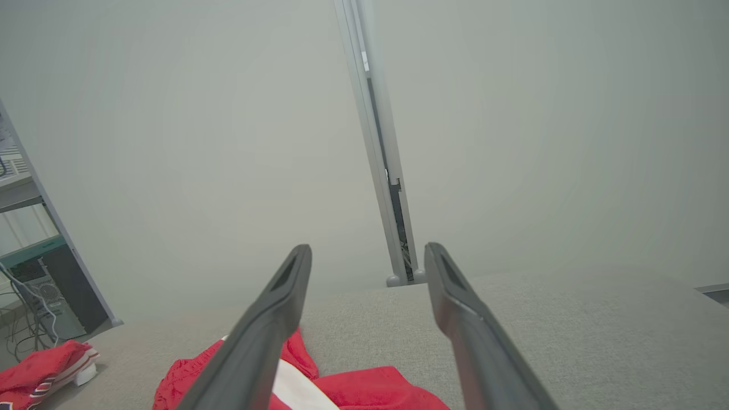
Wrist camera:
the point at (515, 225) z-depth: 0.682 m
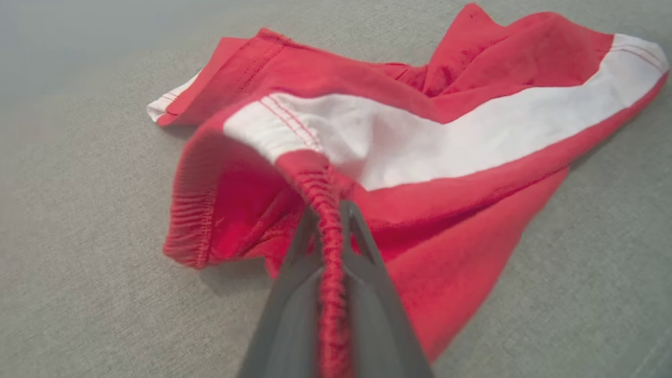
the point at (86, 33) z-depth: 0.542 m
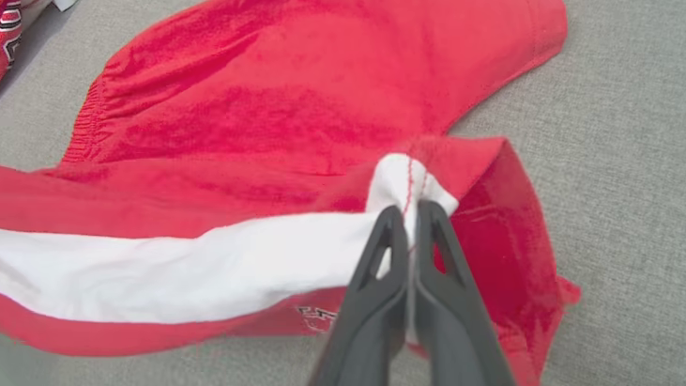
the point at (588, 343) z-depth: 0.174 m
